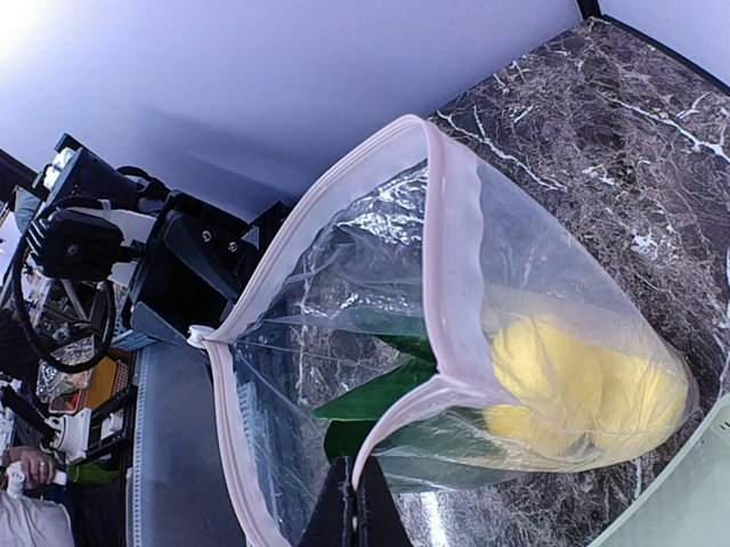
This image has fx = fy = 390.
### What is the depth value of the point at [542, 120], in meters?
Approx. 0.466 m

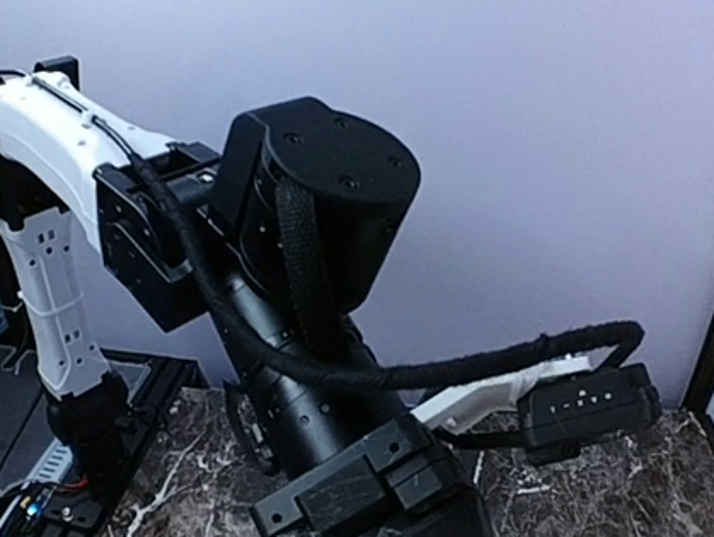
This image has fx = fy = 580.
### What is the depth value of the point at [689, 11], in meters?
Approx. 0.511 m

